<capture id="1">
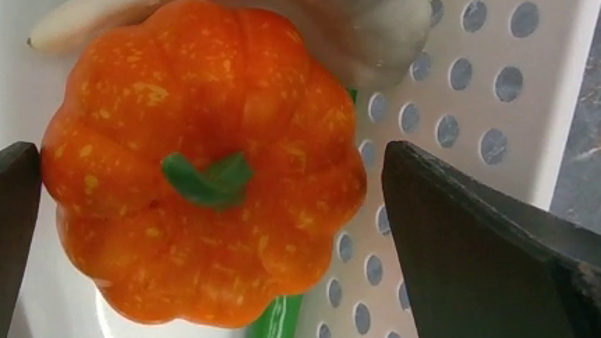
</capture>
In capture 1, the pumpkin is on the left.
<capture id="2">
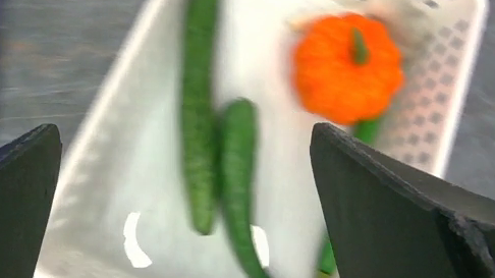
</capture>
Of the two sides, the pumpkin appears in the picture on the right.
